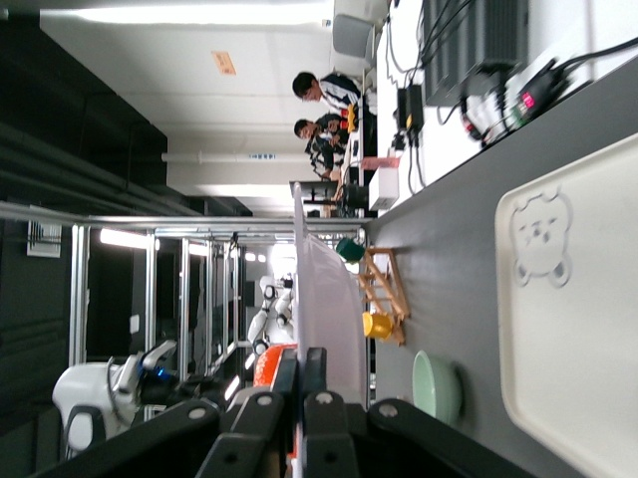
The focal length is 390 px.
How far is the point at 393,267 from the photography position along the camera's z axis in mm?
1159

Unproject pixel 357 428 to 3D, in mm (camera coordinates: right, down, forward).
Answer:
(10, 54, 110)

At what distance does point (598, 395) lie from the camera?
32.0 cm

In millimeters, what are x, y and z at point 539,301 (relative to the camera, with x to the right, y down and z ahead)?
(230, 65, 406)

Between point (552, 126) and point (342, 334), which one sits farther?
point (552, 126)

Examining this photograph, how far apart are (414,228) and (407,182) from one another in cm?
17.5

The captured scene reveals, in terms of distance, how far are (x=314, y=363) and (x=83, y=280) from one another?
1731 millimetres

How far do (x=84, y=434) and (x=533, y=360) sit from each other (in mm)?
825

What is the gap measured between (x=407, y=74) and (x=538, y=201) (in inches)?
30.73

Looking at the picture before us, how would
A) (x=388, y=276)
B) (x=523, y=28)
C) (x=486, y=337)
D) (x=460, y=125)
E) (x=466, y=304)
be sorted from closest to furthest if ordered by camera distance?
(x=523, y=28) → (x=486, y=337) → (x=466, y=304) → (x=460, y=125) → (x=388, y=276)

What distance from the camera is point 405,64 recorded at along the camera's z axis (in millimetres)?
1098

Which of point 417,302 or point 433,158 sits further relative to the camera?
point 417,302

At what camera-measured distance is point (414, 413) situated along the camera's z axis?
0.109 meters

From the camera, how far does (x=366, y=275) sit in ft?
4.190

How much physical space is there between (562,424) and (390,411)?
13.96 inches

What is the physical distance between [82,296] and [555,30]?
69.37 inches

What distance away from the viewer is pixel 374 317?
1078 millimetres

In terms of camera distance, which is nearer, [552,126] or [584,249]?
[584,249]

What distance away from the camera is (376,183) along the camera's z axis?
3.998ft

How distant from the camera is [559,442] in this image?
366 millimetres

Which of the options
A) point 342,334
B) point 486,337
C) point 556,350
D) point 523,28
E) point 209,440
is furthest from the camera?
point 486,337

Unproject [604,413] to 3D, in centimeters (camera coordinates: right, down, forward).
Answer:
(23.1, 14.2, 31.4)

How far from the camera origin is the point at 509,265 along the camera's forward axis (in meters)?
0.469
